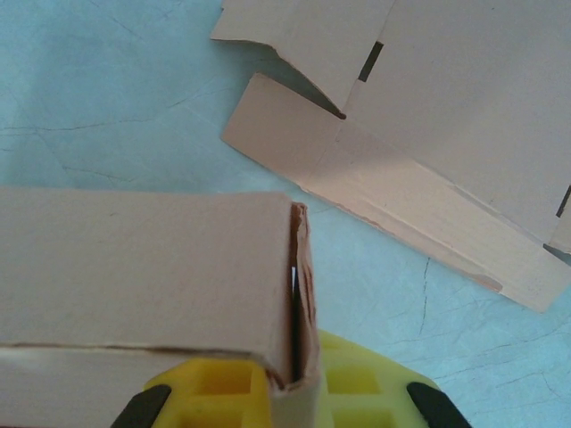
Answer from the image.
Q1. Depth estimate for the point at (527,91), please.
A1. 18.7 centimeters

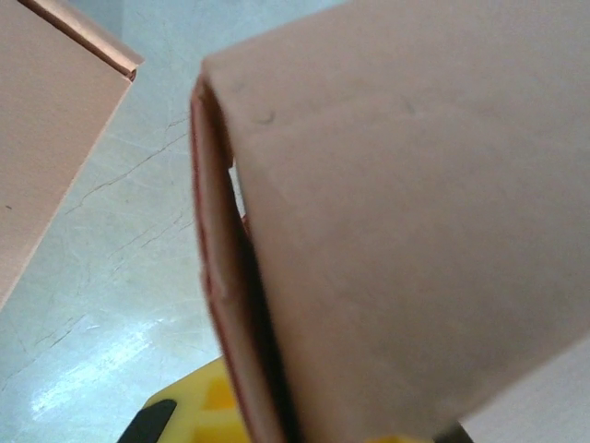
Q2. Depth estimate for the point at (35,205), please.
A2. 10.3 centimeters

